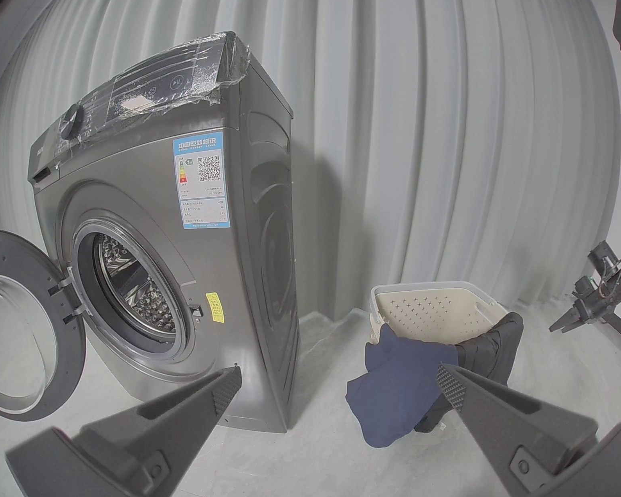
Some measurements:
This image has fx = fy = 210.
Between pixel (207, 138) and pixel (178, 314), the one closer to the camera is pixel (207, 138).
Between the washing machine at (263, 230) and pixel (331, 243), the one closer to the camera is the washing machine at (263, 230).
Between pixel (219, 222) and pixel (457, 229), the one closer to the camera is pixel (219, 222).
